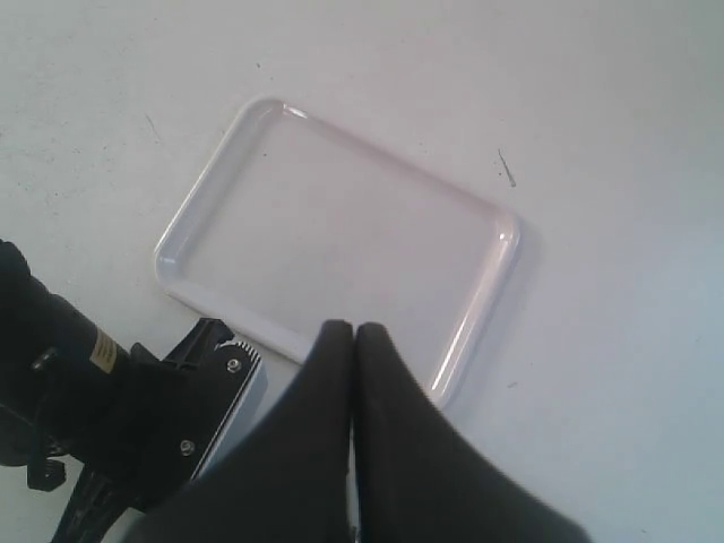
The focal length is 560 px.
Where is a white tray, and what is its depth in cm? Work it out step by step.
Pixel: (306, 226)
Endpoints: (195, 184), (482, 326)
Size in pixels = √((482 - 195)² + (326 - 184)²) = 320 px
Physical size ≈ 27.4 cm
Distance = focal length × physical size / size in pixels = 560 × 27.4 / 320 = 48.0 cm
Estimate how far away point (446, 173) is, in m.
0.493
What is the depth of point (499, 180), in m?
0.491
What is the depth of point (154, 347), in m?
0.457
